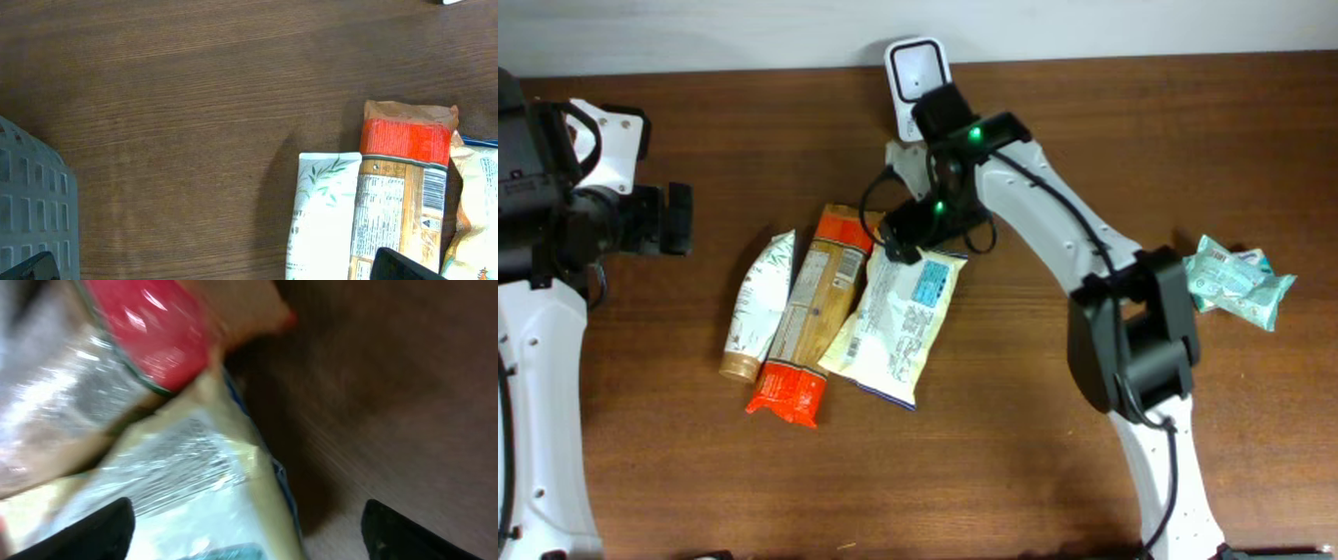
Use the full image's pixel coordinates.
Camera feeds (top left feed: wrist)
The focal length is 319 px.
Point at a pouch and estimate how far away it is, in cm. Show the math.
Position in the image: (324, 234)
Opposite edges: (289, 238), (349, 245)
Size in pixels = √((349 - 289)² + (245 - 238)²) = 60 px
Physical size ≈ 5.6 cm
Distance = focal length · physical size / size in pixels = 319 · 5.6 / 60 = 29.8 cm
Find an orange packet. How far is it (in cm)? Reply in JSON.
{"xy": [402, 194], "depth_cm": 30.1}
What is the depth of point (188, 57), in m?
0.401
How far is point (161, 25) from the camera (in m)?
0.415
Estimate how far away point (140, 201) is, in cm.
36.7
